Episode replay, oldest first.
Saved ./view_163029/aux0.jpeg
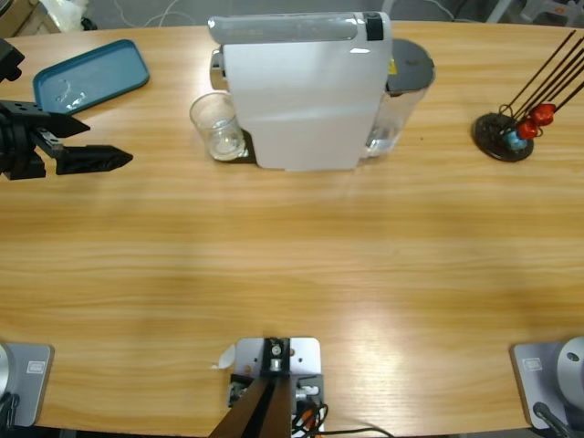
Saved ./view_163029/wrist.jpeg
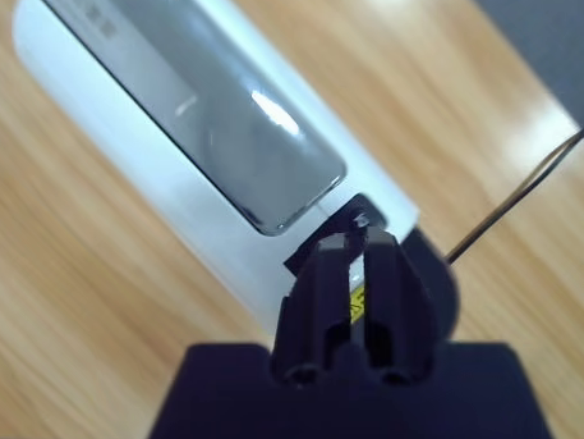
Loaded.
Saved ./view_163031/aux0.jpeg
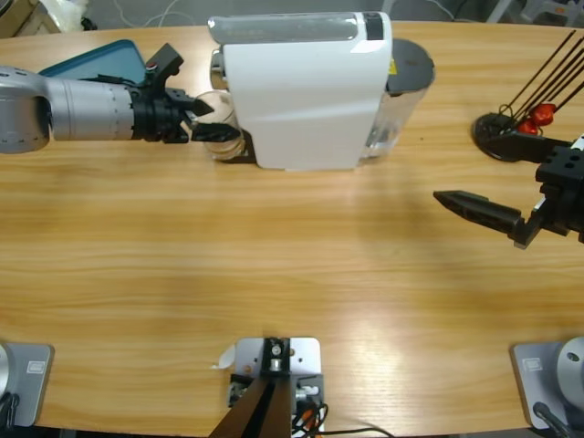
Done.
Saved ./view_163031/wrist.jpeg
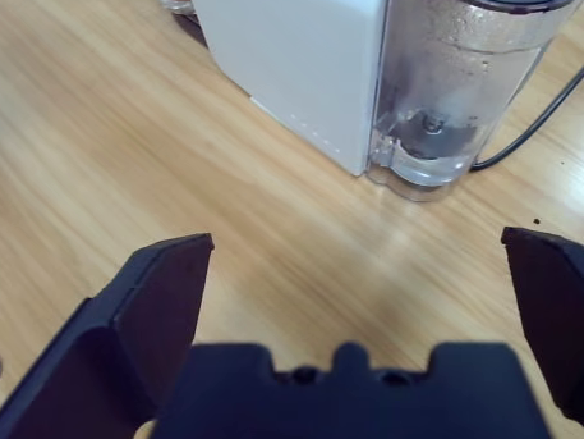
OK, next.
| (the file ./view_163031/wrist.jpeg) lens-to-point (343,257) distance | 28.0 cm |
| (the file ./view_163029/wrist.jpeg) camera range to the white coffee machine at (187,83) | 17.7 cm |
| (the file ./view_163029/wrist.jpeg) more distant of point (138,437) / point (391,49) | point (391,49) |
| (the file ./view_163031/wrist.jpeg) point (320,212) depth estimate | 29.8 cm |
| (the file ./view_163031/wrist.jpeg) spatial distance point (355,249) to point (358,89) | 11.3 cm |
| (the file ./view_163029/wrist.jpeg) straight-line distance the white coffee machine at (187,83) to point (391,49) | 31.9 cm |
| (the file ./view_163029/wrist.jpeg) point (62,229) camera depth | 36.8 cm |
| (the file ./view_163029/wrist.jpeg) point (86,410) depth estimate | 34.3 cm |
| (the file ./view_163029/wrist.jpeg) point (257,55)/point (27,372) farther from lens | point (27,372) |
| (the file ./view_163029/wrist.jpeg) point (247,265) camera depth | 17.2 cm |
